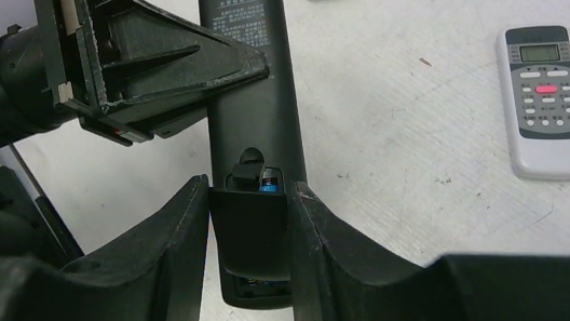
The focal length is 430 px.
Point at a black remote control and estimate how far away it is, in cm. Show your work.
Pixel: (256, 149)
Edges: (209, 132), (300, 127)
Span in pixels = sqrt((300 - 209)**2 + (132 - 127)**2) = 91 px
True span ~ 4.5 cm
Depth = focal length * true span / span in pixels = 430 * 4.5 / 91 = 21.3 cm
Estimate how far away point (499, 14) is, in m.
0.381
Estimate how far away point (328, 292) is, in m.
0.077
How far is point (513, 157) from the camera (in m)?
0.319
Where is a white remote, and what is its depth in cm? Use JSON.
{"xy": [552, 141], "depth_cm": 31.0}
